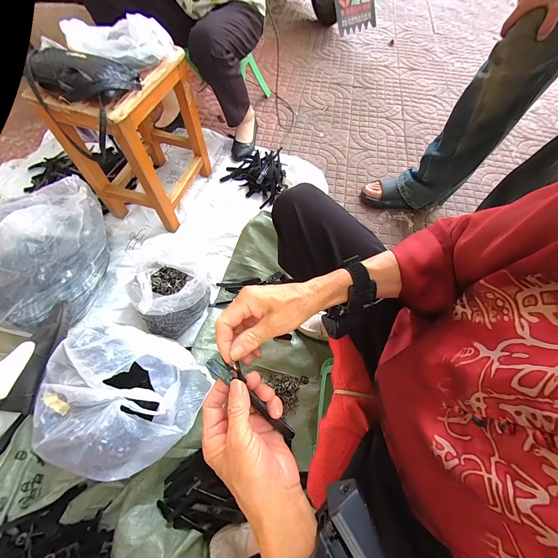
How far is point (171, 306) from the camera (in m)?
0.60
